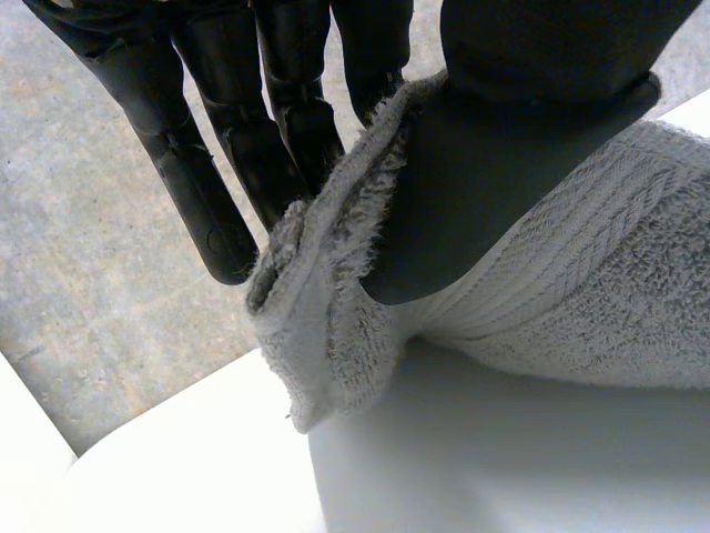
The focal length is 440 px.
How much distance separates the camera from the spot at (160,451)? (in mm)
Along the camera's viewing axis, the spot at (160,451) is 461 mm out.
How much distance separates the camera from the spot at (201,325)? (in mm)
Along the camera's viewing axis, the spot at (201,325) is 581 mm out.
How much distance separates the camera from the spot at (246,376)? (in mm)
Along the camera's viewing axis, the spot at (246,376) is 535 mm out.
